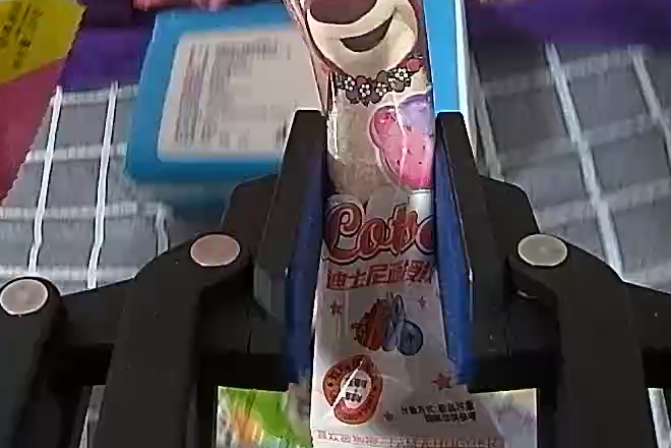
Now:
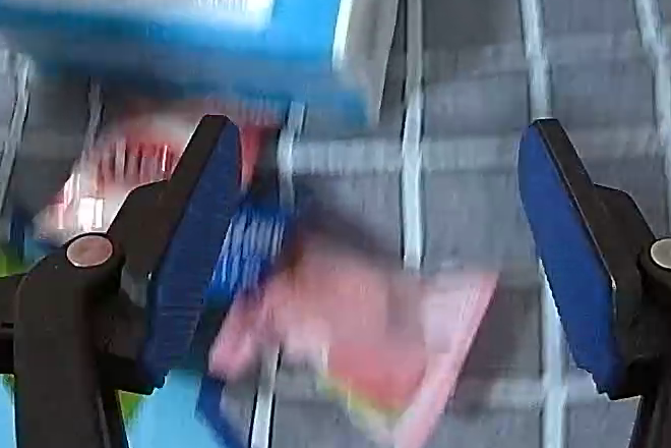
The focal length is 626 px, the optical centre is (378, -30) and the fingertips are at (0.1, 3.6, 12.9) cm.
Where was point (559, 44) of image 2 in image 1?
[593, 130]
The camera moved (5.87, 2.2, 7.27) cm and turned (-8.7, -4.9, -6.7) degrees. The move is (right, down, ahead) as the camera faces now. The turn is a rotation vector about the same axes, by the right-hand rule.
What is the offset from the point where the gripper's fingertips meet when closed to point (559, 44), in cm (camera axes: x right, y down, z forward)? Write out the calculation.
Match in image 1: (593, 130)
Lens distortion: too large to triangulate
Depth by eye ≈ 21.4 cm
Right of the camera ≈ 6.4 cm
Down from the camera ≈ 2.6 cm
From the fingertips = (right, down, depth) - fingertips = (6.4, 2.6, 21.4) - (0.1, 3.6, 12.9) = (6.3, -1.0, 8.5) cm
Between the fingers? no
